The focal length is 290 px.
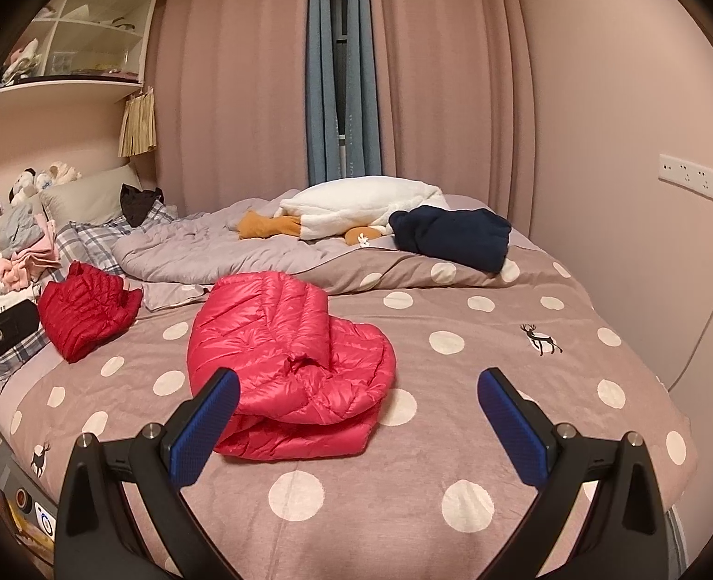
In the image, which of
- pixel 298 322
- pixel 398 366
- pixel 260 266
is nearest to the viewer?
pixel 298 322

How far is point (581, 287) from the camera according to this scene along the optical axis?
0.625m

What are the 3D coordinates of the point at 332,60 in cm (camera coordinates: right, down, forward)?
(-12.6, -116.2, 108.5)

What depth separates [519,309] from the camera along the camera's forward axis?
574 millimetres

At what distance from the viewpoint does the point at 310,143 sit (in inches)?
50.84

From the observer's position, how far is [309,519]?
0.727 ft

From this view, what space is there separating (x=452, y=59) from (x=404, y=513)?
167.4 centimetres

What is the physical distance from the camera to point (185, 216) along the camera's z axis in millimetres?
1466

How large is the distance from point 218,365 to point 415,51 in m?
1.540

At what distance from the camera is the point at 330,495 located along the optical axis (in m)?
0.250

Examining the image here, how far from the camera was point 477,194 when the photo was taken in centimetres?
135.2

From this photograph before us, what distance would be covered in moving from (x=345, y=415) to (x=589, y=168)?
1313 millimetres

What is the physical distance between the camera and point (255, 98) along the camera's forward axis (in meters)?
1.182

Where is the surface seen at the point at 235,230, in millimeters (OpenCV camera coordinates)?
(-493, -242, 1059)

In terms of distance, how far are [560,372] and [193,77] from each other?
201.8 centimetres

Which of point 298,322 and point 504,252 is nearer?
point 298,322

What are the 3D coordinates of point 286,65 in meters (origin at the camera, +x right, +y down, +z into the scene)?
(-0.369, -1.162, 1.096)

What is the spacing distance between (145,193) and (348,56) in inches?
49.46

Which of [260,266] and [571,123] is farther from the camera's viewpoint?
[571,123]

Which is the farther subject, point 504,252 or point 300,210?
point 300,210

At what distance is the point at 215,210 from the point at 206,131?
480mm

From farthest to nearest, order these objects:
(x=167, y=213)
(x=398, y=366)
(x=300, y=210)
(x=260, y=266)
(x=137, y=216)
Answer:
(x=167, y=213), (x=137, y=216), (x=300, y=210), (x=260, y=266), (x=398, y=366)

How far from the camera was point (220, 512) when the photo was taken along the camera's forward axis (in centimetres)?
21.7
